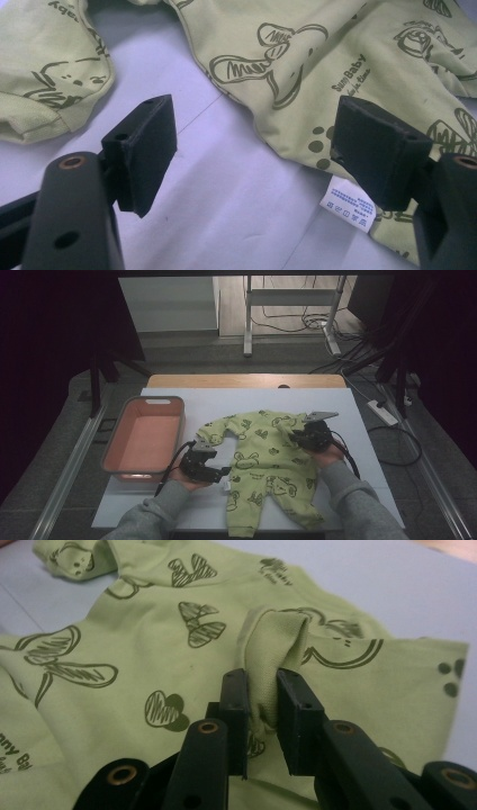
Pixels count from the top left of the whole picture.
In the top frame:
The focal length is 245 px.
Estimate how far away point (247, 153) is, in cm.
15.0
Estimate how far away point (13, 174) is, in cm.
12.6
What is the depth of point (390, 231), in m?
0.13
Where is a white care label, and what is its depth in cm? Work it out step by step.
Location: (350, 204)
Edges: (327, 189), (374, 217)
Apparent size = √((374 − 327)² + (217 − 189)²) = 55 px
Real size ≈ 3.0 cm
Depth = focal length × real size / apparent size = 245 × 3.0 / 55 = 13.4 cm
